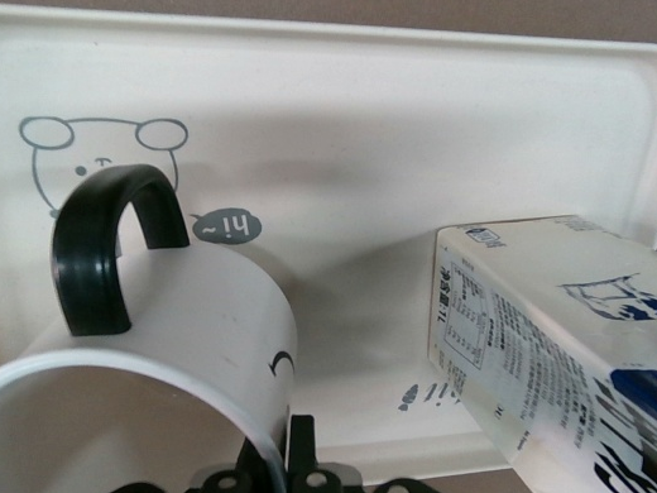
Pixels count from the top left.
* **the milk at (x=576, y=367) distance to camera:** 146 millimeters
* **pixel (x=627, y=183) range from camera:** 236 millimeters
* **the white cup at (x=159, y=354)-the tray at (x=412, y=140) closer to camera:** The white cup
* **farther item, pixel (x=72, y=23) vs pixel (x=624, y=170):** Pixel (x=624, y=170)
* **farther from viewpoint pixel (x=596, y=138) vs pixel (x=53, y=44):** Pixel (x=596, y=138)
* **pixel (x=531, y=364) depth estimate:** 173 millimeters
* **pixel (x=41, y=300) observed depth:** 198 millimeters
